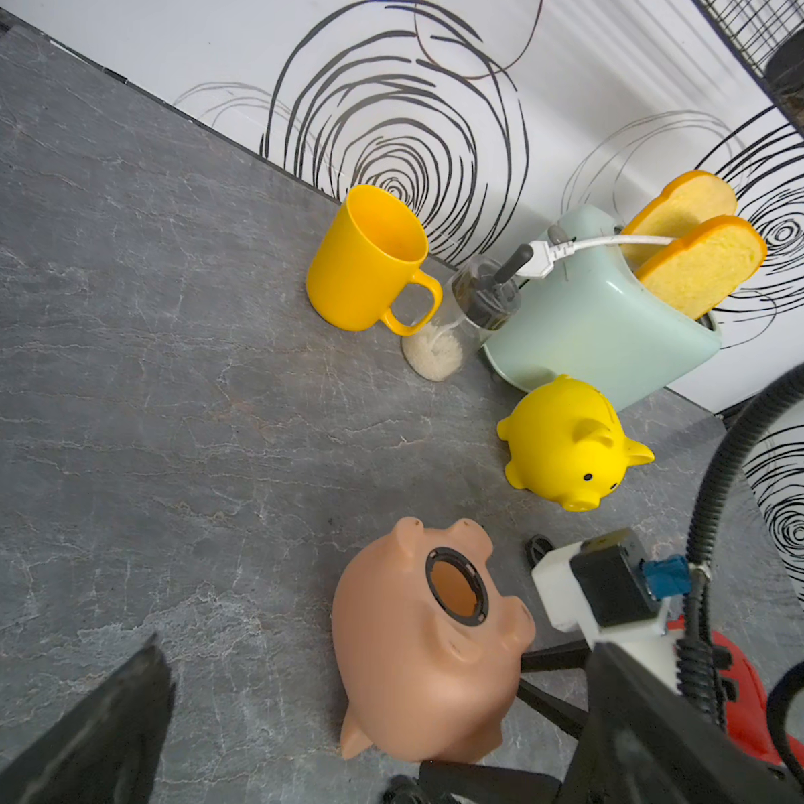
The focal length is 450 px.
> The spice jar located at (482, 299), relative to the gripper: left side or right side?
right
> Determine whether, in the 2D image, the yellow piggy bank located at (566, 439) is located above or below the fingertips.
above
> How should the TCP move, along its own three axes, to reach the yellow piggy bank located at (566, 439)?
16.9 centimeters right; 11.8 centimeters down; 28.3 centimeters forward
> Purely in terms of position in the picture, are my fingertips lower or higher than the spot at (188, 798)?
higher
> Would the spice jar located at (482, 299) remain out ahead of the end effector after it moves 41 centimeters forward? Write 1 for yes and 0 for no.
0
